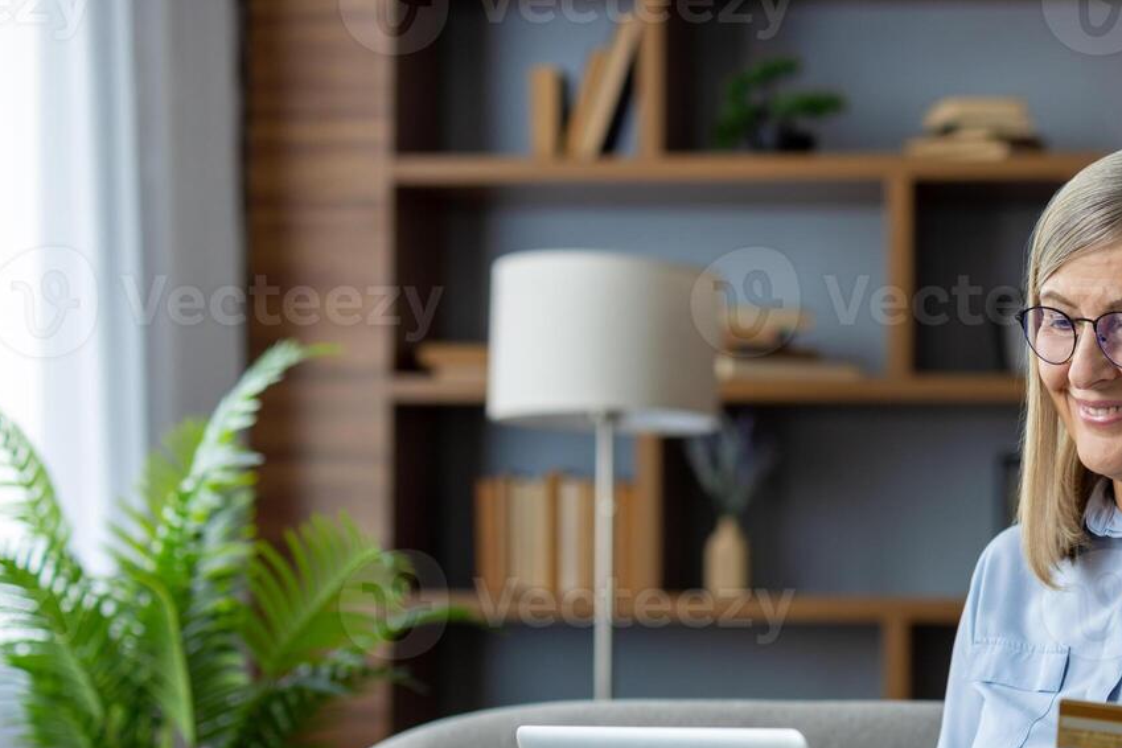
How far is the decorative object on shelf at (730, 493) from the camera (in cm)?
398.0
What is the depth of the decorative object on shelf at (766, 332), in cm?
383.6
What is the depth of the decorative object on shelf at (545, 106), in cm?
393.2
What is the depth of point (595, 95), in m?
3.914
